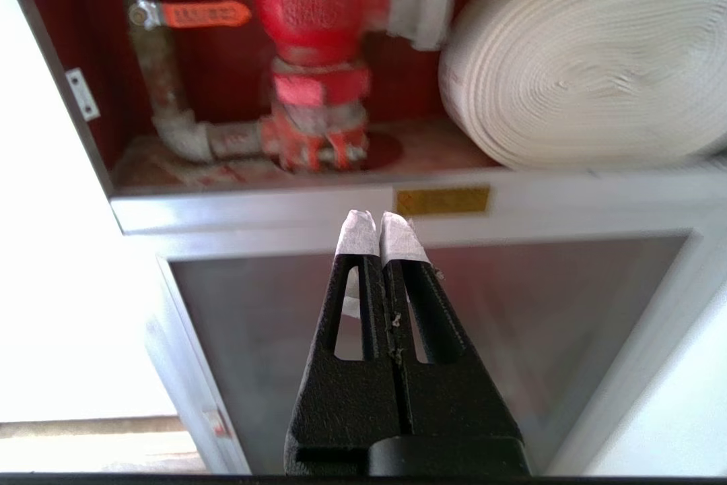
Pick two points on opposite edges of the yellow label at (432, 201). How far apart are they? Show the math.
Real size ≈ 9.4 cm
Opposite edges: (393, 203), (491, 198)
Apparent size = sqrt((491 - 393)^2 + (203 - 198)^2) = 98 px
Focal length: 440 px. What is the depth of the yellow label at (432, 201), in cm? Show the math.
Distance = focal length * real size / apparent size = 440 * 9.4 / 98 = 42.2 cm
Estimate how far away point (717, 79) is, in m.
0.382
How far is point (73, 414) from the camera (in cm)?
105.2
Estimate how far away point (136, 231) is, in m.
0.430
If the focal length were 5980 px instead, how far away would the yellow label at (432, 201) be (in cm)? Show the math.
Distance = focal length * real size / apparent size = 5980 * 9.4 / 98 = 573.6 cm
